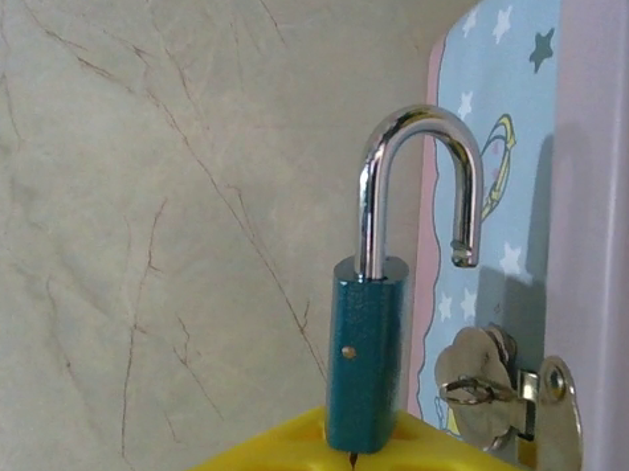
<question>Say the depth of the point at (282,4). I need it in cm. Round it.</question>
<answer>13</answer>
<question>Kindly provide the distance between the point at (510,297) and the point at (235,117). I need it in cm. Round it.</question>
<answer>8</answer>
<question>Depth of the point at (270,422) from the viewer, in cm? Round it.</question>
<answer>13</answer>
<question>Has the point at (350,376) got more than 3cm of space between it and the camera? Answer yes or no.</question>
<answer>Yes</answer>
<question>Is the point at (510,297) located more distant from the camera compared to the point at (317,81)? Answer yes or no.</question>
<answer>No</answer>
